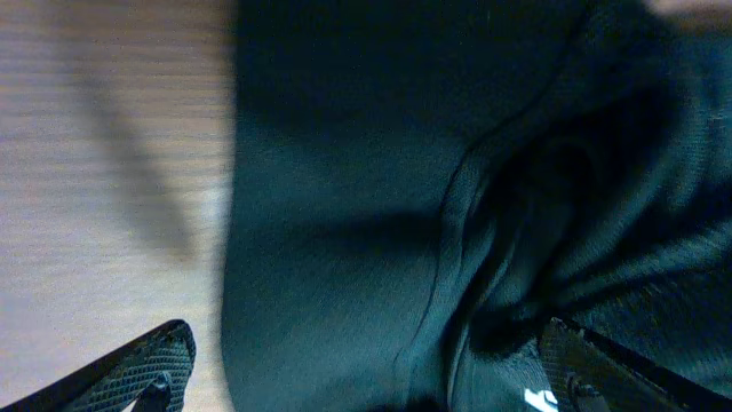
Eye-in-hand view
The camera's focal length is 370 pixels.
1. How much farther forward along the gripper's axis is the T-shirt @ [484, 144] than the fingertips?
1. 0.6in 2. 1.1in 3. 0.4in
2.
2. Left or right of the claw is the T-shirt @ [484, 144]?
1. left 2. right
2.
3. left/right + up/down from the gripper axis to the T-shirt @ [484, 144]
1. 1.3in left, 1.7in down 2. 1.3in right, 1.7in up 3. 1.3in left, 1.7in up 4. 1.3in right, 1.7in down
2.
